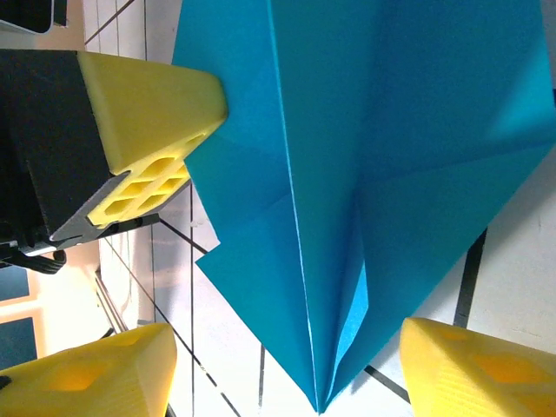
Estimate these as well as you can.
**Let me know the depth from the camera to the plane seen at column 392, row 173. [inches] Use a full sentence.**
The estimated depth of the plane seen at column 392, row 173 from the camera is 3.7 inches.

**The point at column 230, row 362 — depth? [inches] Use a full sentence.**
Looking through the camera, the point at column 230, row 362 is about 9.2 inches away.

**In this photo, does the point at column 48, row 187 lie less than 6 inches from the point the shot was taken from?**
Yep

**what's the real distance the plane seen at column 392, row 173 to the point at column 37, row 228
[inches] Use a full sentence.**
Between the plane seen at column 392, row 173 and the point at column 37, row 228, the distance is 4.7 inches.

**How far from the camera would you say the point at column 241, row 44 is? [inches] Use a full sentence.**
Along the camera's viewing axis, the point at column 241, row 44 is 4.0 inches out.

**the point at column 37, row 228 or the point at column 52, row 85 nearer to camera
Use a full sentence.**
Between the point at column 37, row 228 and the point at column 52, row 85, the lens is nearest to the point at column 52, row 85.

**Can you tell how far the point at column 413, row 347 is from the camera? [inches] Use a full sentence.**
The image puts the point at column 413, row 347 at a depth of 3.3 inches.

